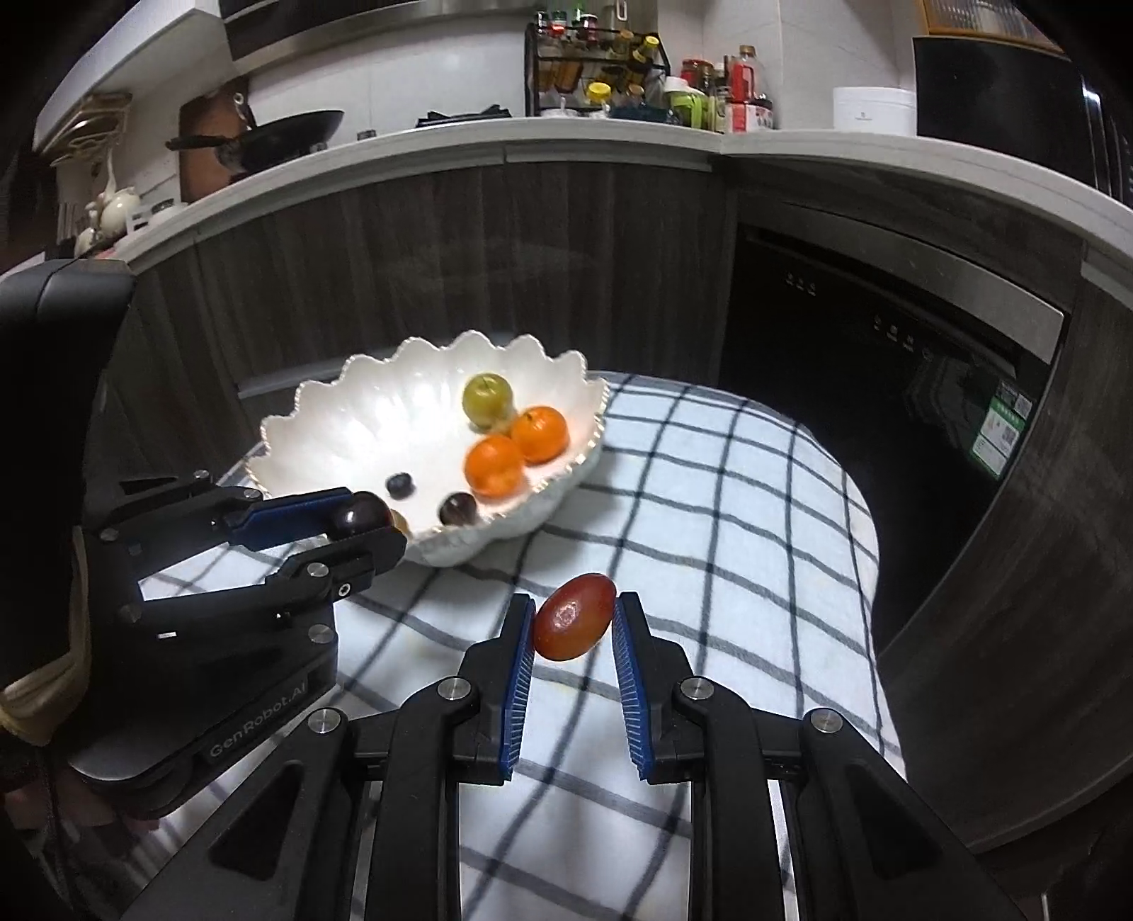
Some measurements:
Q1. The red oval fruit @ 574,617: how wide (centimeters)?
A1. approximately 1.9 centimeters

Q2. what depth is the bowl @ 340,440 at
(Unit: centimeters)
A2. approximately 36.1 centimeters

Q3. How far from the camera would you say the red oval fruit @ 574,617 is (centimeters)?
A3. approximately 11.4 centimeters

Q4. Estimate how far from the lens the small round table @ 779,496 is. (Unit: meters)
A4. approximately 0.318 meters

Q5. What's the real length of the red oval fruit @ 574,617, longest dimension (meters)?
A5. approximately 0.029 meters

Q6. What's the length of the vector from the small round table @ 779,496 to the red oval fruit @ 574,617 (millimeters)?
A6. approximately 262 millimeters

